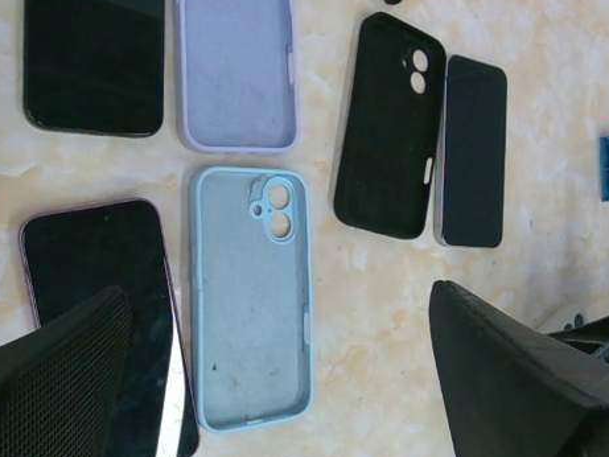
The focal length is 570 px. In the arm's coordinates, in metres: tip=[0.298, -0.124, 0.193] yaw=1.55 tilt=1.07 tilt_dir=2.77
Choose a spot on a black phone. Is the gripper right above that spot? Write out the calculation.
Black phone: at (93, 17)
Where the gripper would land: (100, 286)
Offset right in the image ≈ -0.013 m
Offset up in the image ≈ 0.139 m
Image right, in the arm's axes = (cos(yaw), sin(yaw)) = (cos(1.55), sin(1.55)) = (0.021, 1.000)
Image up, in the arm's axes = (-sin(yaw), cos(yaw)) = (-1.000, 0.021)
Move = offset right × image right + offset up × image up = -0.013 × (0.021, 1.000) + 0.139 × (-1.000, 0.021) = (-0.139, -0.010) m
New position = tip + move = (0.298, -0.124) + (-0.139, -0.010) = (0.159, -0.134) m
Distance to move = √((-0.139)² + (-0.010)²) = 0.139 m
Lined up (within 0.02 m)? 0.139 ≥ 0.02, so no
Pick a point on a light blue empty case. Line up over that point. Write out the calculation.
Light blue empty case: at (250, 301)
Where the gripper would land: (100, 286)
Offset right in the image ≈ 0.087 m
Offset up in the image ≈ -0.009 m
Image right, in the arm's axes = (cos(yaw), sin(yaw)) = (cos(1.55), sin(1.55)) = (0.021, 1.000)
Image up, in the arm's axes = (-sin(yaw), cos(yaw)) = (-1.000, 0.021)
Move = offset right × image right + offset up × image up = 0.087 × (0.021, 1.000) + (-0.009) × (-1.000, 0.021) = (0.011, 0.087) m
New position = tip + move = (0.298, -0.124) + (0.011, 0.087) = (0.309, -0.037) m
Distance to move = √(0.011² + 0.087²) = 0.088 m
Lined up already (within 0.02 m)? 0.088 ≥ 0.02, so no
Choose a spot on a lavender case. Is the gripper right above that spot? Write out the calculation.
Lavender case: at (237, 31)
Where the gripper would land: (100, 286)
Offset right in the image ≈ 0.073 m
Offset up in the image ≈ 0.153 m
Image right, in the arm's axes = (cos(yaw), sin(yaw)) = (cos(1.55), sin(1.55)) = (0.021, 1.000)
Image up, in the arm's axes = (-sin(yaw), cos(yaw)) = (-1.000, 0.021)
Move = offset right × image right + offset up × image up = 0.073 × (0.021, 1.000) + 0.153 × (-1.000, 0.021) = (-0.151, 0.076) m
New position = tip + move = (0.298, -0.124) + (-0.151, 0.076) = (0.147, -0.048) m
Distance to move = √((-0.151)² + 0.076²) = 0.169 m
Lined up (within 0.02 m)? 0.169 ≥ 0.02, so no
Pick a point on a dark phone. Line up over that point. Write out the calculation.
Dark phone: at (152, 361)
Where the gripper would land: (100, 286)
Offset right in the image ≈ 0.027 m
Offset up in the image ≈ -0.039 m
Image right, in the arm's axes = (cos(yaw), sin(yaw)) = (cos(1.55), sin(1.55)) = (0.021, 1.000)
Image up, in the arm's axes = (-sin(yaw), cos(yaw)) = (-1.000, 0.021)
Move = offset right × image right + offset up × image up = 0.027 × (0.021, 1.000) + (-0.039) × (-1.000, 0.021) = (0.040, 0.026) m
New position = tip + move = (0.298, -0.124) + (0.040, 0.026) = (0.338, -0.098) m
Distance to move = √(0.040² + 0.026²) = 0.048 m
Lined up already (within 0.02 m)? 0.048 ≥ 0.02, so no
